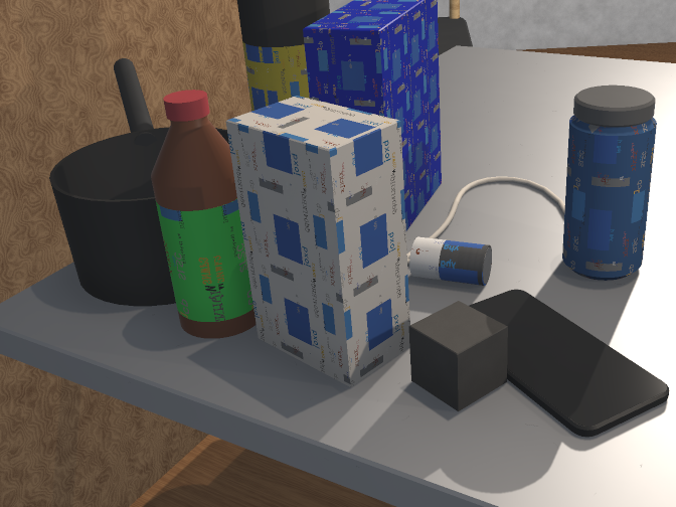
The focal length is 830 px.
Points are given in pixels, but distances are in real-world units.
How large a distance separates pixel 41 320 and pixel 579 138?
1.466ft

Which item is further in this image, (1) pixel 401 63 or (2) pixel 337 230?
(1) pixel 401 63

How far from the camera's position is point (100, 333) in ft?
2.149

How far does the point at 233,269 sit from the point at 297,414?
126 mm

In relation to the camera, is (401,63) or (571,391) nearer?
(571,391)

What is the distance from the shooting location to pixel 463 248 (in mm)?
662

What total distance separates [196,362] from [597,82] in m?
0.754

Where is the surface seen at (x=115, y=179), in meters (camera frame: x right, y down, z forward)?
(-0.208, -0.069, 0.787)

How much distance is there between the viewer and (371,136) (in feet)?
1.667

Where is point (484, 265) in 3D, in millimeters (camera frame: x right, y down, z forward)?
(116, 9, 655)

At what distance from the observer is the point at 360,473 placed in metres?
0.509

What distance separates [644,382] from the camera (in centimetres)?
53.1

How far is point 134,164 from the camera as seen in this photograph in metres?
0.793

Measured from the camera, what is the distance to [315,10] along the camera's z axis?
781 millimetres

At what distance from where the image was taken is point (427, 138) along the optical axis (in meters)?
0.793

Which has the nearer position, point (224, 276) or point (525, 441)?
point (525, 441)

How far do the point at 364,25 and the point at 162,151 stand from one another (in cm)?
19.5

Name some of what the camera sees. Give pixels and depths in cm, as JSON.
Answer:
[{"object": "box", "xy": [324, 232], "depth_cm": 51.9}, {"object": "bottle", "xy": [201, 221], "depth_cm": 58.9}, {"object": "phone", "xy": [569, 367], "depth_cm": 55.2}]
